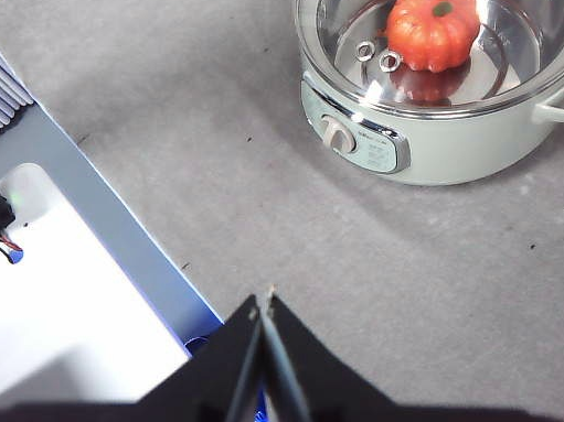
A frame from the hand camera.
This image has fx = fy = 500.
Question: If you measured straight from the pot at <453, 145> to the spot at <487, 343> with a ruler, what would you get, in mm?
Answer: 172

Question: Which of the pot at <453, 145> or the spot at <282, 229> is the shorter distance from the camera?
Answer: pot at <453, 145>

Question: How far is the spot at <478, 324> from where the picture was taken, in mm?
Answer: 439

Question: how far between the spot at <152, 306> and the spot at <289, 371>
(Unit: mm)
Answer: 434

Question: Range to the spot at <487, 343>, in mm?
Answer: 432

Question: distance camera the spot at <152, 306>
(Unit: mm)
Answer: 498

Question: What's the camera's distance to the spot at <92, 229>, in mm?
Answer: 545

